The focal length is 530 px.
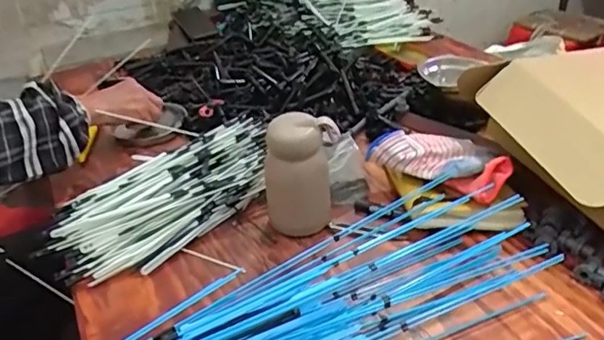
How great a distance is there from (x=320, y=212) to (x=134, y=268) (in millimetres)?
232

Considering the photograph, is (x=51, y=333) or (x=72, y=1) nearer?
(x=51, y=333)

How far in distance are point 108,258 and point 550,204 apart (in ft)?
1.79

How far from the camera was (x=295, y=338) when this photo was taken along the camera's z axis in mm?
470

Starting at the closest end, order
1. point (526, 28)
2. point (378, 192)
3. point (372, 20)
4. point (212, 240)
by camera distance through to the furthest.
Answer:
point (212, 240), point (378, 192), point (372, 20), point (526, 28)

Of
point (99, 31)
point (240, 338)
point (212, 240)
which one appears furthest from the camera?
point (99, 31)

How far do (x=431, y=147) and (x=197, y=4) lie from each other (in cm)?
106.0

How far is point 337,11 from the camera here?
1.21 metres

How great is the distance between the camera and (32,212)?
41.67 inches

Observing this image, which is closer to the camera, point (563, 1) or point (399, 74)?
point (399, 74)

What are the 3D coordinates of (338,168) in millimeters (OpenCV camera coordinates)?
(49, -2, 710)

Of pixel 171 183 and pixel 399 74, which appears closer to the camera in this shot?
pixel 171 183

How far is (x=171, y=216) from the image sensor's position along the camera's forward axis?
2.168 feet

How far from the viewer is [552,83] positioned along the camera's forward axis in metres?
0.65

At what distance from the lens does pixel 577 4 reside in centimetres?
222.8

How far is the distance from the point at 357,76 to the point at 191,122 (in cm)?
30.7

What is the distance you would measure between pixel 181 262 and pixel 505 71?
47.4cm

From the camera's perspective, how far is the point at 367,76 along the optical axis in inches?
38.37

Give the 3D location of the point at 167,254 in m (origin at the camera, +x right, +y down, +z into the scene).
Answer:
(-0.162, 0.101, 0.637)

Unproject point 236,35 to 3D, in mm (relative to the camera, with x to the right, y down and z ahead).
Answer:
(-153, -314, 1237)

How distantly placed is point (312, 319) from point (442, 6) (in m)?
1.69

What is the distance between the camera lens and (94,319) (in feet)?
1.90

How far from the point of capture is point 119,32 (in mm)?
1399
